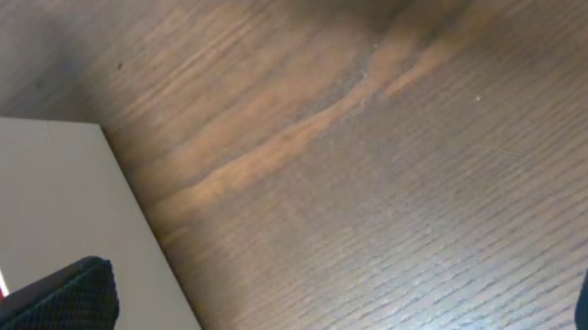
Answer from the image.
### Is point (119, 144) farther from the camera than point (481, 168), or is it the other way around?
point (119, 144)

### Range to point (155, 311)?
27.8 centimetres

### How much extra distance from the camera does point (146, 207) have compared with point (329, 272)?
4.2 centimetres

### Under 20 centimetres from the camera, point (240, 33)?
no

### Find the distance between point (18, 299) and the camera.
8.4 centimetres

